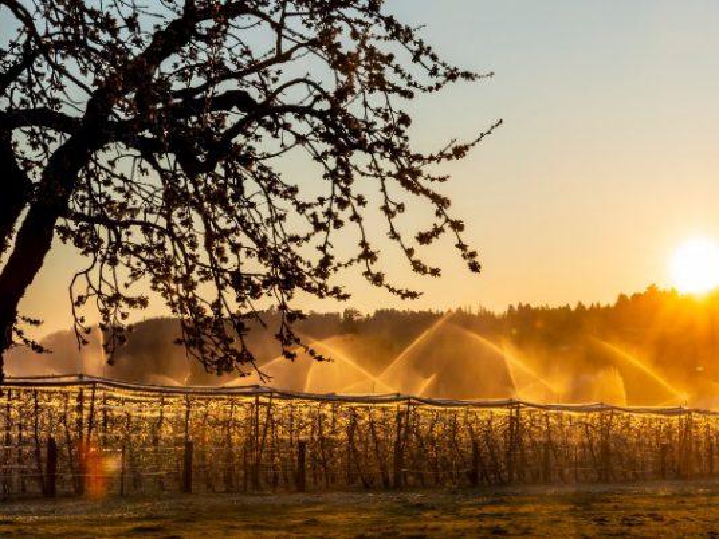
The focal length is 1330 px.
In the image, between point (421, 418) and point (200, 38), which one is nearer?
point (200, 38)

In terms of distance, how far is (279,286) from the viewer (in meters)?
13.4

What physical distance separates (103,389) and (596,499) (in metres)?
14.0

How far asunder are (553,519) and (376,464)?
16.3 metres

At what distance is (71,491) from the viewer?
36110 millimetres

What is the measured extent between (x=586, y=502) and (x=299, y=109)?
76.3 ft

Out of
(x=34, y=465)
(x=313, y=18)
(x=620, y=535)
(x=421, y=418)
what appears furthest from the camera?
(x=421, y=418)

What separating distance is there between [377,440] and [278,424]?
3273mm

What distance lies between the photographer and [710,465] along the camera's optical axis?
59.3 m

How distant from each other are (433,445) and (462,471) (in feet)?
5.86

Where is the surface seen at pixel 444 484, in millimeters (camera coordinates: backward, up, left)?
(-44750, -7266, -2874)

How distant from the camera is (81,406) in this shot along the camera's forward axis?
36892 mm

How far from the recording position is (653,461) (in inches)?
2236

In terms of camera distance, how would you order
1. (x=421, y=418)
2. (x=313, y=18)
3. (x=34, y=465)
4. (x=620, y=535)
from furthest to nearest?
(x=421, y=418), (x=34, y=465), (x=620, y=535), (x=313, y=18)

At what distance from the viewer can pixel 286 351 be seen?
44.4 feet

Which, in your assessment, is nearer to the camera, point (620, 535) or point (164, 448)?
point (620, 535)

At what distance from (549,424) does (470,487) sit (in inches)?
307

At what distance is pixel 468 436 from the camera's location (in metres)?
48.1

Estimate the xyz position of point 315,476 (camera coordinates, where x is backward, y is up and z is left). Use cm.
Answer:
(-4183, -654, 138)

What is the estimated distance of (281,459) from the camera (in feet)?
136

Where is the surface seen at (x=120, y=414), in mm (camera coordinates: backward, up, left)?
(-40272, -4432, 7291)

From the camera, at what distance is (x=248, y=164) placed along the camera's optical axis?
13396mm

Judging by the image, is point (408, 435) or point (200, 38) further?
point (408, 435)
